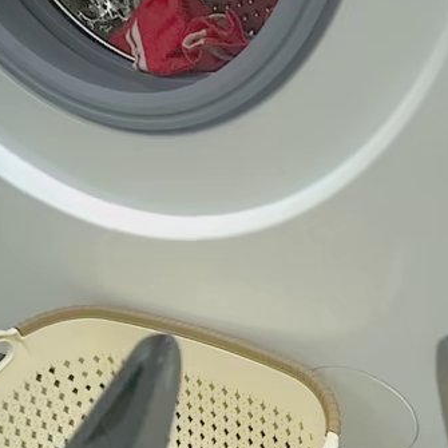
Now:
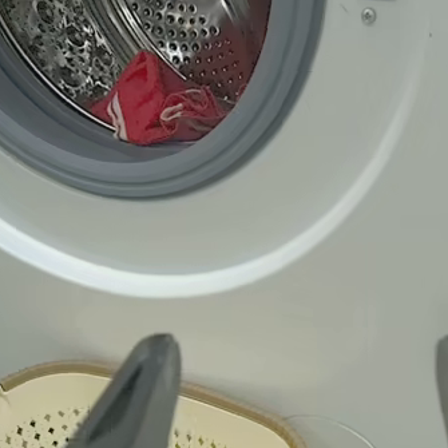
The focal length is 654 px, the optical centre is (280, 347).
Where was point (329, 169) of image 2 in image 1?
[366, 96]
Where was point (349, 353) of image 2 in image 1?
[382, 300]
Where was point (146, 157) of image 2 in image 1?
[167, 87]
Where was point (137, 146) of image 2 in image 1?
[157, 77]
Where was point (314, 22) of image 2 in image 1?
out of view
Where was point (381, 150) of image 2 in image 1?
[425, 74]
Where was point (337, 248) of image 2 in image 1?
[373, 184]
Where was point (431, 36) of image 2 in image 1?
out of view
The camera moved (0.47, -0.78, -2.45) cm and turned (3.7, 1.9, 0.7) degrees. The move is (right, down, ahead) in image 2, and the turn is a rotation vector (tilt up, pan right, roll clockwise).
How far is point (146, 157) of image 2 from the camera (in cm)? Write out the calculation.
Same point in image 1: (167, 87)
Lens distortion: small
Corrected for the turn = (167, 87) rotated by (-3.7, -1.9, -0.7) degrees = (145, 135)
Parallax in y = 135 − 157 = -22 px
Pixels from centre = 135 − 347 = -212 px
Depth = (focal length × move down − pixels from centre × move ahead) ÷ parallax = (654 × (-0.78) − (-212) × (-2.45)) ÷ (-22) = (-510.12 − 519.4) ÷ (-22) = -1029.52 ÷ (-22) = 46.8 cm
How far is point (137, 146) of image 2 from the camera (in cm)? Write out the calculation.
Same point in image 1: (157, 77)
Lens distortion: small
Corrected for the turn = (157, 77) rotated by (-3.7, -1.9, -0.7) degrees = (135, 125)
Parallax in y = 125 − 146 = -21 px
Pixels from centre = 125 − 347 = -222 px
Depth = (focal length × move down − pixels from centre × move ahead) ÷ parallax = (654 × (-0.78) − (-222) × (-2.45)) ÷ (-21) = (-510.12 − 543.9) ÷ (-21) = -1054.02 ÷ (-21) = 50.2 cm
